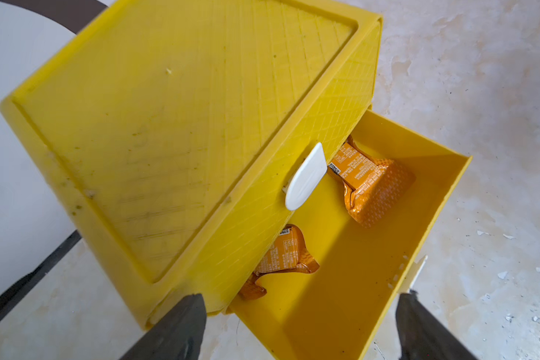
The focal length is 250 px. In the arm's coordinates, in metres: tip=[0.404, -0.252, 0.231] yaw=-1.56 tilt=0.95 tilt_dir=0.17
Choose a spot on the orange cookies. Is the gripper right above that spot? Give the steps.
Orange cookies: at (370, 184)
Going straight down, the gripper lands at: (327, 306)
Gap right in the picture ~ 0.047 m
Gap up in the picture ~ 0.096 m
Picture right, in the arm's axes = (cos(yaw), sin(yaw)) = (cos(-1.56), sin(-1.56)) = (0.011, -1.000)
Picture up, in the arm's axes = (-sin(yaw), cos(yaw)) = (1.000, 0.011)
Move = gap right * picture right + gap up * picture up = 0.047 * (0.011, -1.000) + 0.096 * (1.000, 0.011) = (0.097, -0.046) m
Target = tip + move = (0.404, -0.252) + (0.097, -0.046) = (0.501, -0.298) m
Distance to move = sqrt(0.097**2 + (-0.046)**2) = 0.107 m
Lined up (within 0.02 m)? 0.107 >= 0.02, so no
